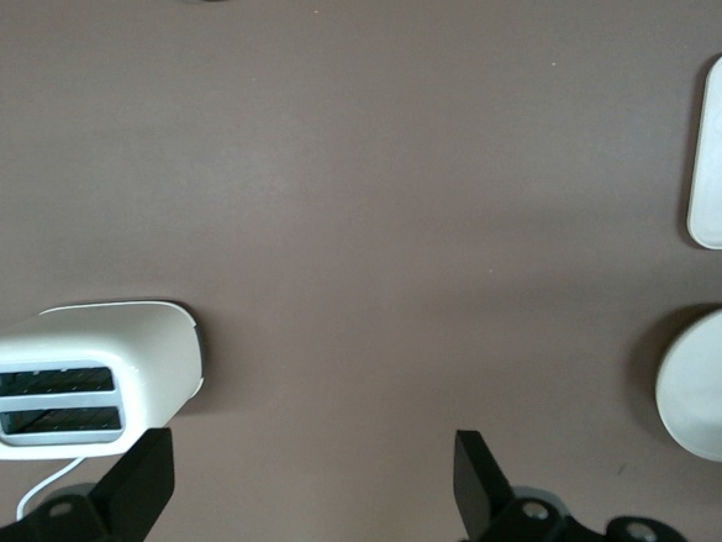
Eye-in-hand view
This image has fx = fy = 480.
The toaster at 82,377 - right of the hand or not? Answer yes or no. no
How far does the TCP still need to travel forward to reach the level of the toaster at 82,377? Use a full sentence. Along where the gripper points, the separation between its tips and the toaster at 82,377 is 34.4 cm.
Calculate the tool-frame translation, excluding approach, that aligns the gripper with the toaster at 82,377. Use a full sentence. To center the toaster at 82,377 on the tool axis, the gripper moves 27.3 cm to the left and 7.5 cm down.
